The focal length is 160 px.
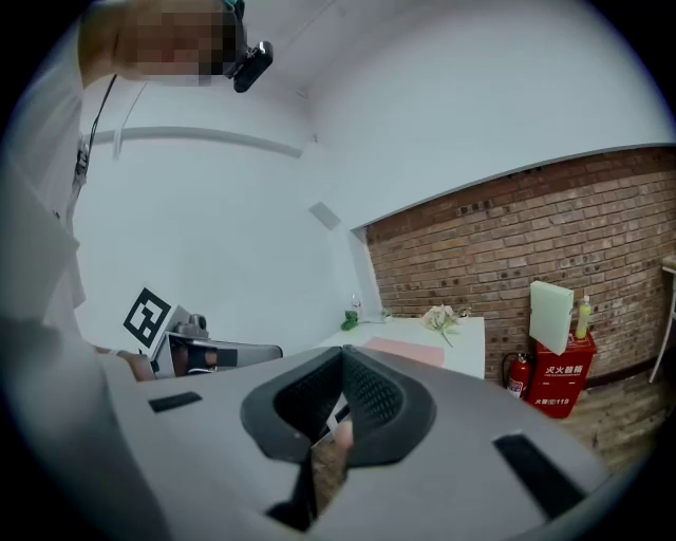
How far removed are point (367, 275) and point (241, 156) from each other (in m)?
1.250

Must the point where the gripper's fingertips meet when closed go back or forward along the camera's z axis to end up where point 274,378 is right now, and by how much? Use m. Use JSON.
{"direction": "back", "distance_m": 0.040}

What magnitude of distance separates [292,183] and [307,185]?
0.129m

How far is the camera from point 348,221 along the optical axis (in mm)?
1134

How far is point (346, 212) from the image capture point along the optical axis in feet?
3.730

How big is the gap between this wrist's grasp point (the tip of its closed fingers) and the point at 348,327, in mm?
936

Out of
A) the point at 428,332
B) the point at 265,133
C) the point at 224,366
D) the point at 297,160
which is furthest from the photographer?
the point at 297,160

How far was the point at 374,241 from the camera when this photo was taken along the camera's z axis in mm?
1229

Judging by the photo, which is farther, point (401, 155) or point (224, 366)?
point (401, 155)

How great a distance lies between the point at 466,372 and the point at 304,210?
49.47 inches

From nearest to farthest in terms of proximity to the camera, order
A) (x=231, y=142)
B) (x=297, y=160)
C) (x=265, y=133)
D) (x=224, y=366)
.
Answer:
(x=224, y=366)
(x=231, y=142)
(x=265, y=133)
(x=297, y=160)

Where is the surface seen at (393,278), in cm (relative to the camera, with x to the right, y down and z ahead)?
(40.6, 6.1, 117.1)

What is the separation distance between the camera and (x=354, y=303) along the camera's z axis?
108.9 cm

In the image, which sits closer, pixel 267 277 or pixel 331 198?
pixel 267 277

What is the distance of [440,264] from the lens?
0.915m

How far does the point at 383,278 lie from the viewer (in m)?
1.229

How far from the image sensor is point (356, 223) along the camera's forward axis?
112.9 centimetres

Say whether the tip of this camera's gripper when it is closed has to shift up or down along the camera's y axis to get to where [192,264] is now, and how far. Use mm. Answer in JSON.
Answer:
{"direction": "up", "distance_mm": 81}

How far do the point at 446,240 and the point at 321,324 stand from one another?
965 millimetres

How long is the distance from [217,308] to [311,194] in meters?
0.995

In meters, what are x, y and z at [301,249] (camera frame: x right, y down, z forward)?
(-0.256, -0.137, 1.042)

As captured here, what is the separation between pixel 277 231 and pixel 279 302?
43.6cm

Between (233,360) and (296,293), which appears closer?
(233,360)

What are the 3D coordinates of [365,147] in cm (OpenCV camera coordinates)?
(18.2, -86.1, 94.5)

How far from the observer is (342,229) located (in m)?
1.164

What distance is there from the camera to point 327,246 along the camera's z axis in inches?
47.34

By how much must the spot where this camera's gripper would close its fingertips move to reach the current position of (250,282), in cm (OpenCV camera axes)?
(-47.1, 1.3, 68.2)
